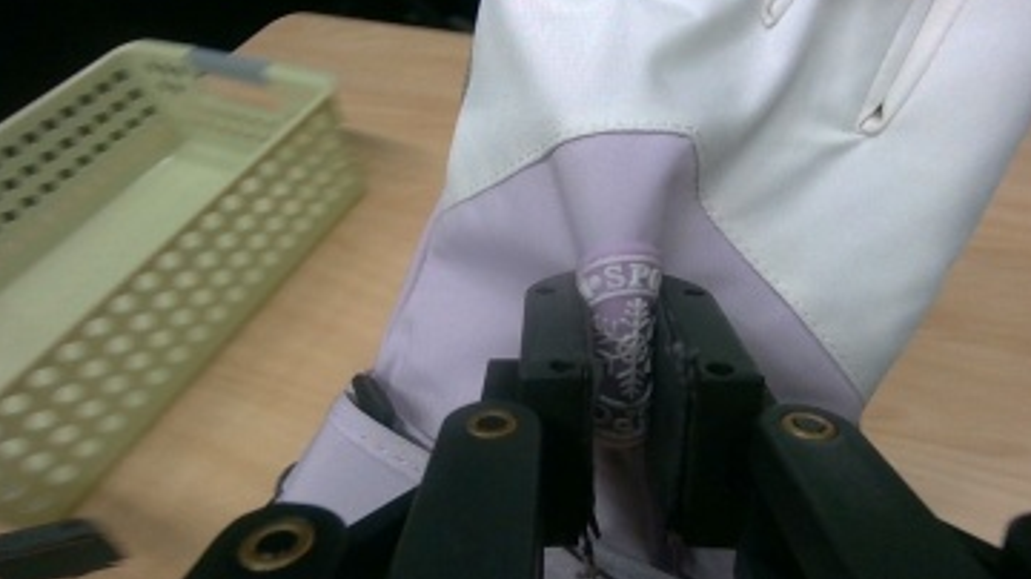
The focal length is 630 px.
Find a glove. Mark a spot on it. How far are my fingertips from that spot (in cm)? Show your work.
Where the fingertips would meet: at (601, 336), depth ≈ 11.2 cm
Glove: at (743, 118), depth ≈ 10.7 cm
Ahead = object depth - fingertip depth = 10.7 - 11.2 = -0.5 cm
Right of the fingertips ≈ 2.4 cm
Down from the fingertips ≈ -3.8 cm
Distance = √(ahead² + right² + down²) = √((-0.5)² + 2.4² + (-3.8)²) = 4.5 cm
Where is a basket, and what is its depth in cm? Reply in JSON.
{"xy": [150, 193], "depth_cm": 47.3}
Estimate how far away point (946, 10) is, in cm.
11.4
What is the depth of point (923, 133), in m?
0.110
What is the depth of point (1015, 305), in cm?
31.2
